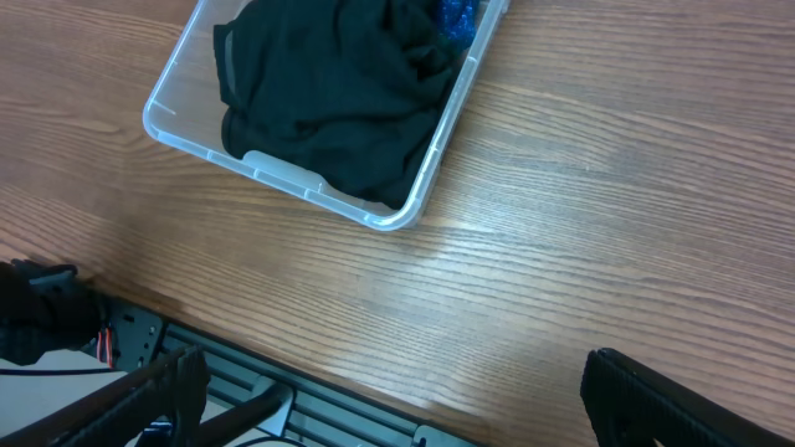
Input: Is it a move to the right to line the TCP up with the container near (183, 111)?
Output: No
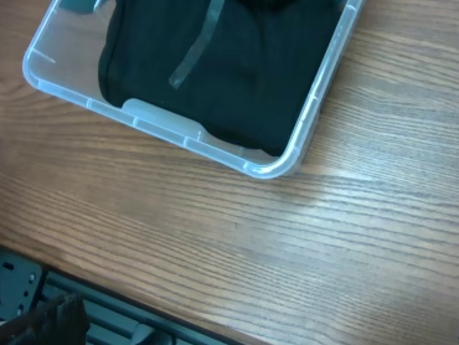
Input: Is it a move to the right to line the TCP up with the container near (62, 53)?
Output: No
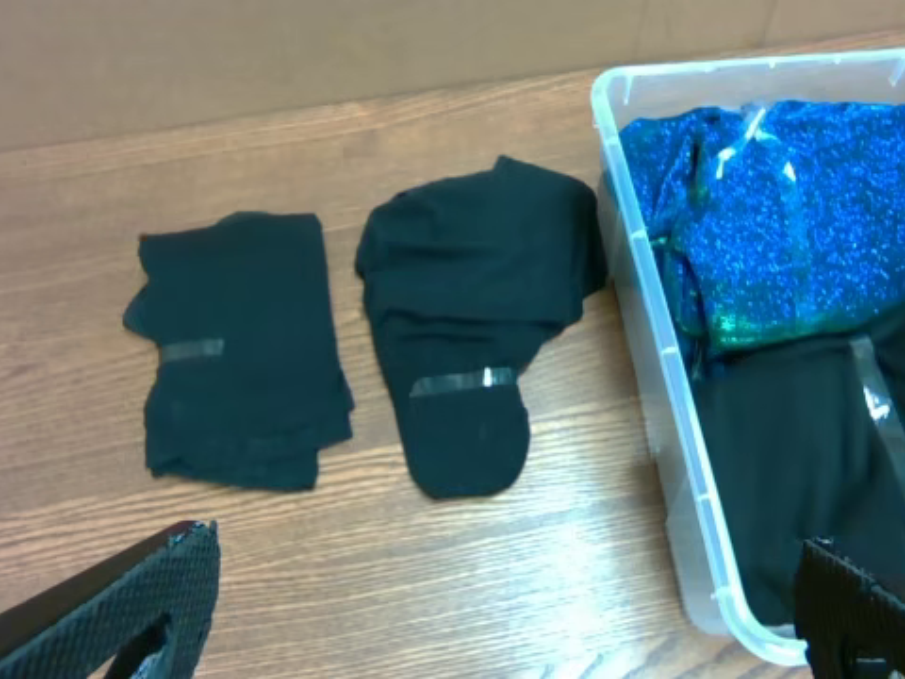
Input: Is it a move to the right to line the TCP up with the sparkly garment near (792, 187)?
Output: Yes
